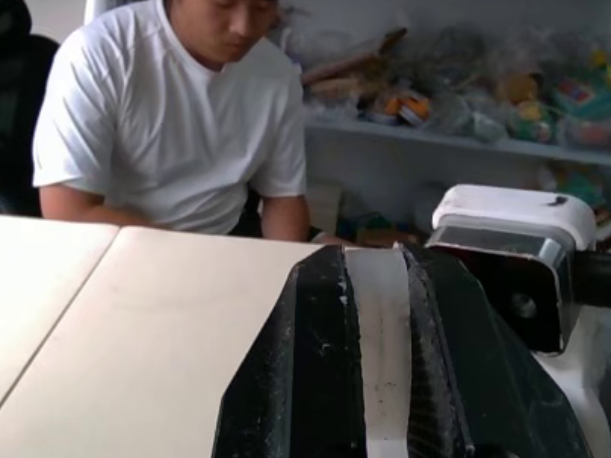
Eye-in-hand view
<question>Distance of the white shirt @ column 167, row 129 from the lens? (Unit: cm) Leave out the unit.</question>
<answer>98.9</answer>
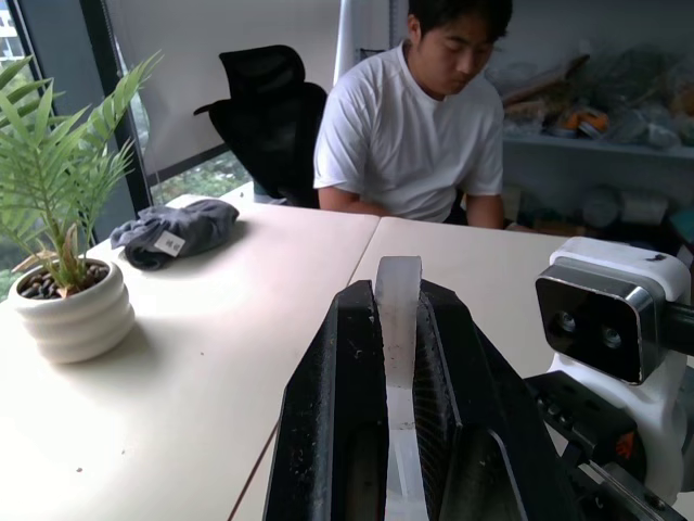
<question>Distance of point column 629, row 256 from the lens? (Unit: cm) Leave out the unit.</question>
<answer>15.3</answer>
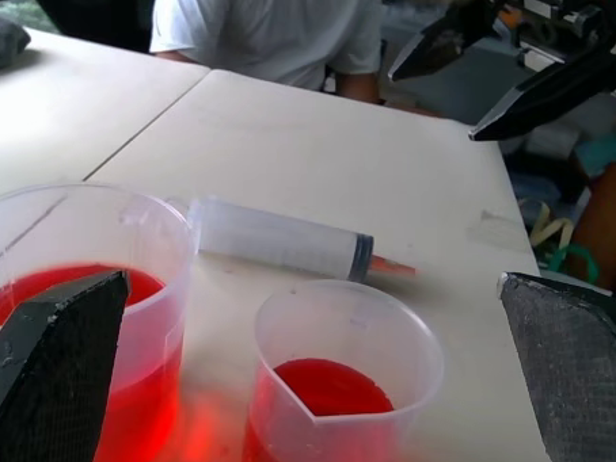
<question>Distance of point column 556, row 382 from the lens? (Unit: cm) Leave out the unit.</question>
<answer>8.5</answer>
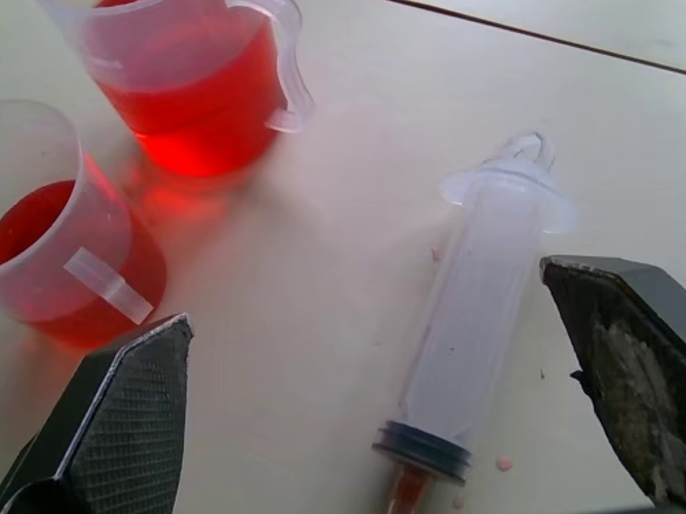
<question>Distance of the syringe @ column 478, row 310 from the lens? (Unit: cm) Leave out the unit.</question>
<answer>21.7</answer>
